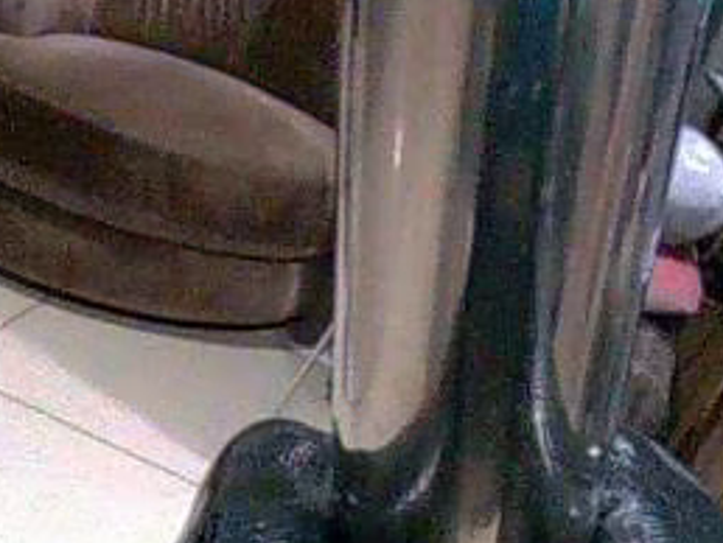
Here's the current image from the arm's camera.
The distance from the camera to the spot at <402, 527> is 0.075 metres.
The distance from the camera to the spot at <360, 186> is 0.072 metres.
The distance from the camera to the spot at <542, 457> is 0.072 metres.
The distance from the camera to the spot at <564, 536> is 0.075 metres.
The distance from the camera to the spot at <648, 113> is 0.068 metres.
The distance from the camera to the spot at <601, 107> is 0.066 metres.
